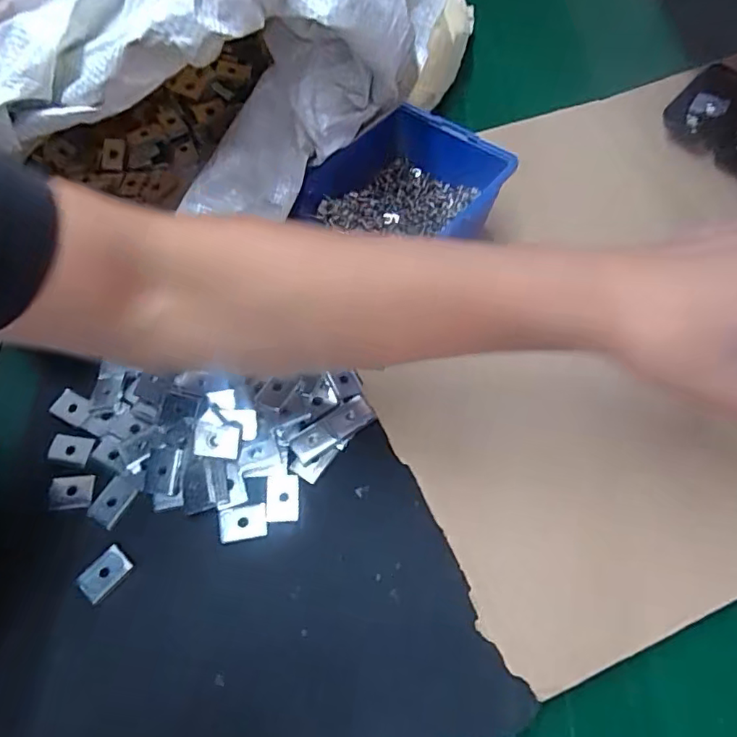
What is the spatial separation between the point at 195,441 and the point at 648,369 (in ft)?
0.843

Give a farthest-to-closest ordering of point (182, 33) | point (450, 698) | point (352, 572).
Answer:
point (352, 572), point (450, 698), point (182, 33)

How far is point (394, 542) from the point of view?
325 mm

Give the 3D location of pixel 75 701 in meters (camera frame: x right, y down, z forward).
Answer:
(-0.159, 0.181, 0.299)

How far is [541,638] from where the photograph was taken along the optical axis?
0.292 meters

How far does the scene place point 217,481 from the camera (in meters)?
0.340

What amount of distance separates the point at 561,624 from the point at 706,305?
0.590 ft

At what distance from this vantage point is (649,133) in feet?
1.642

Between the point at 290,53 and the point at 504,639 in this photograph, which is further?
the point at 290,53

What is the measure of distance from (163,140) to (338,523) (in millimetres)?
371

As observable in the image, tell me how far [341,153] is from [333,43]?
0.072 metres

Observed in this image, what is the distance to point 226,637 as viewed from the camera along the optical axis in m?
0.304

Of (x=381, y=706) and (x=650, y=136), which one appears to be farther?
(x=650, y=136)

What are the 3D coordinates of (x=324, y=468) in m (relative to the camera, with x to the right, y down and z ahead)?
(-0.028, 0.063, 0.347)

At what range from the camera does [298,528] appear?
0.332 meters

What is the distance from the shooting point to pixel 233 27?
26.3 centimetres

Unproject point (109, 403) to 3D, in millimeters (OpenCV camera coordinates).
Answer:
(-174, 24, 370)

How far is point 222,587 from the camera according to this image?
31.7 centimetres

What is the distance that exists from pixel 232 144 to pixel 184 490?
8.98 inches

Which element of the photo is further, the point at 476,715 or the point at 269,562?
the point at 269,562

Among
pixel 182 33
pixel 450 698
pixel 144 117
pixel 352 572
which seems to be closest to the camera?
pixel 182 33

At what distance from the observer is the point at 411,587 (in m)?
0.312

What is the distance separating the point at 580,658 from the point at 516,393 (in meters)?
0.160
